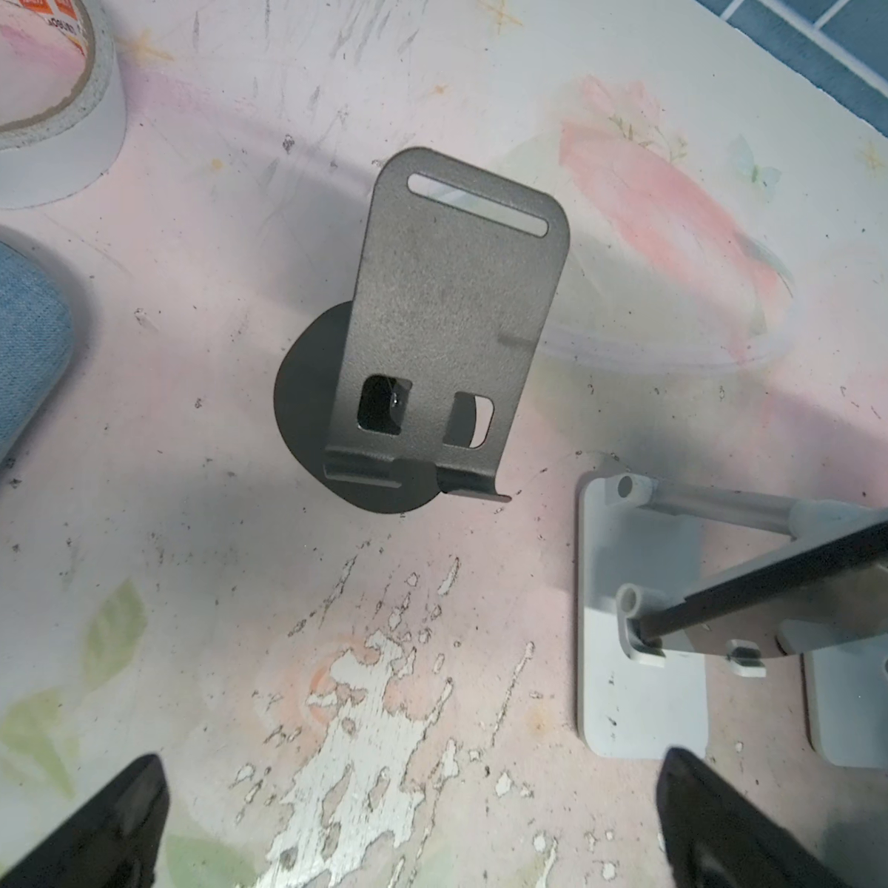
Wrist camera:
Q: in the image, relative to the white stand at 632,693, is the grey phone stand at 448,323 left or right?
A: Left.
Q: If the gripper moves 20 cm straight forward, do its fingertips undershoot the position level with the white stand at 632,693?
A: No.
Q: Camera-relative depth: does the grey phone stand at 448,323 move closer or farther to get to the white stand at 632,693?
A: Farther.
